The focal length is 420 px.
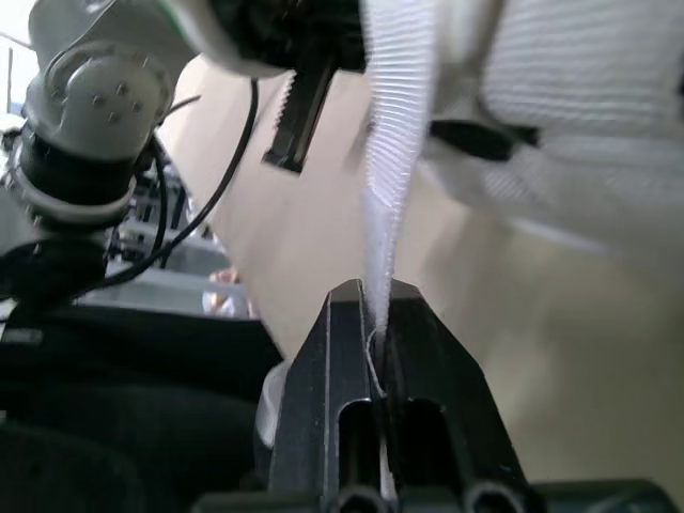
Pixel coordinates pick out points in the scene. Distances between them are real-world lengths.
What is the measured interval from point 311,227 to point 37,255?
159mm

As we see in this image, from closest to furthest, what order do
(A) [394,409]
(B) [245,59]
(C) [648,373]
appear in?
(A) [394,409] < (C) [648,373] < (B) [245,59]

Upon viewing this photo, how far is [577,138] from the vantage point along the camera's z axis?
63 millimetres

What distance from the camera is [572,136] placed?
6.4cm

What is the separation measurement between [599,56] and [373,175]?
0.038 meters

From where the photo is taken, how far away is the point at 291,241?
21.4 cm

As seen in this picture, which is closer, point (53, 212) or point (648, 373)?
point (648, 373)

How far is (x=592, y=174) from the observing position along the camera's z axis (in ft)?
0.216

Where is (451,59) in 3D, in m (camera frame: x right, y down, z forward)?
(0.016, -0.030, 0.063)

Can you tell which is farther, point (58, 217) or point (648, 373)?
point (58, 217)

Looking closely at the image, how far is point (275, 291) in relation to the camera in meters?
0.217

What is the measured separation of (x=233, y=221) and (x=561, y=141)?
233mm

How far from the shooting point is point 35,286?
0.788 ft

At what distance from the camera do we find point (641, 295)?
3.74 inches

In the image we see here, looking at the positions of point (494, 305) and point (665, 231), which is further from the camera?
point (494, 305)

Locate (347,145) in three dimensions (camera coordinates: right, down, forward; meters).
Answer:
(0.002, -0.052, 0.192)

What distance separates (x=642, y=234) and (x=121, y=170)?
226 millimetres

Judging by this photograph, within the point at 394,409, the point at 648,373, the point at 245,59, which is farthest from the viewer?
the point at 245,59

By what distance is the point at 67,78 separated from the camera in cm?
16.6

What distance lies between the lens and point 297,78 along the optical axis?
138 mm

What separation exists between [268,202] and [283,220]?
0.076ft

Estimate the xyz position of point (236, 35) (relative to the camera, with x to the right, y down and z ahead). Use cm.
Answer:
(-3.4, -7.1, 13.1)
